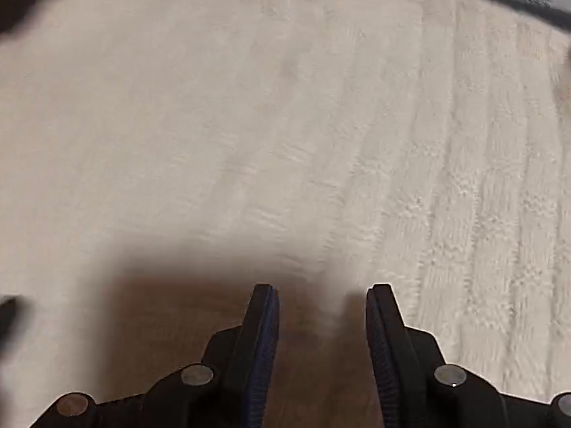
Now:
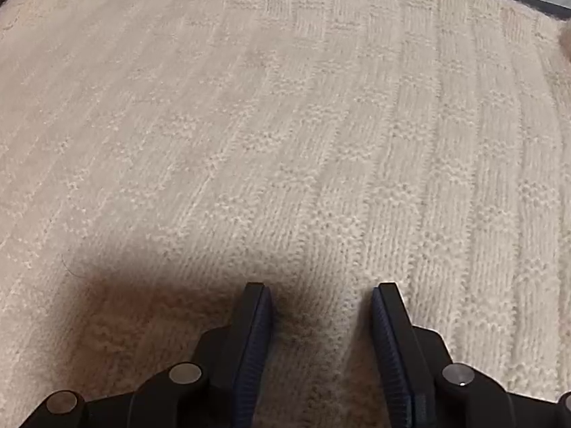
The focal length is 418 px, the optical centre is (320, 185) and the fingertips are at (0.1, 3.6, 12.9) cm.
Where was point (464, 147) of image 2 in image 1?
[473, 162]
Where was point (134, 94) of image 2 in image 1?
[178, 102]
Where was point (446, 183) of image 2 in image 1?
[455, 195]
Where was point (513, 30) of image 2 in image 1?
[526, 46]
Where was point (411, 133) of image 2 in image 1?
[426, 149]
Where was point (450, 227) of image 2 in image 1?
[456, 237]
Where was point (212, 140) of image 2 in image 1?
[251, 149]
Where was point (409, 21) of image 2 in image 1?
[429, 37]
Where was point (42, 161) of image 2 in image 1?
[95, 164]
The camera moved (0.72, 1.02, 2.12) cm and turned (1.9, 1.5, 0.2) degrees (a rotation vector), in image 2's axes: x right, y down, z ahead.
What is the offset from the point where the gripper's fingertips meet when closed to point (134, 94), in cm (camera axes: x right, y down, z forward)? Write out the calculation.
In image 1: (178, 102)
Lens distortion: too large to triangulate
Estimated depth ≈ 18.2 cm
Right of the camera ≈ -8.9 cm
Down from the camera ≈ -4.3 cm
From the fingertips = (right, down, depth) − fingertips = (-8.9, -4.3, 18.2) − (0.1, 3.6, 12.9) = (-9.0, -7.9, 5.3) cm
Between the fingers? no
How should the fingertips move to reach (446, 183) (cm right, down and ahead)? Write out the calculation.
In image 1: (455, 195)
Lens distortion: small
Without the rotation = (455, 195) rotated by (-1.9, -1.5, -0.2) degrees = (443, 208)
Shift in y = 208 − 183 = 25 px
Pixels from centre = 208 − 185 = 23 px
Depth = (focal length × move down − pixels from centre × move ahead) / shift = (418 × 1.02 − 23 × 2.12) / 25 = (426.36 − 48.76) / 25 = 377.6 / 25 = 15.1 cm
Right of the camera ≈ 4.7 cm
Down from the camera ≈ -0.1 cm
From the fingertips = (right, down, depth) − fingertips = (4.7, -0.1, 15.1) − (0.1, 3.6, 12.9) = (4.6, -3.7, 2.2) cm
Between the fingers? no
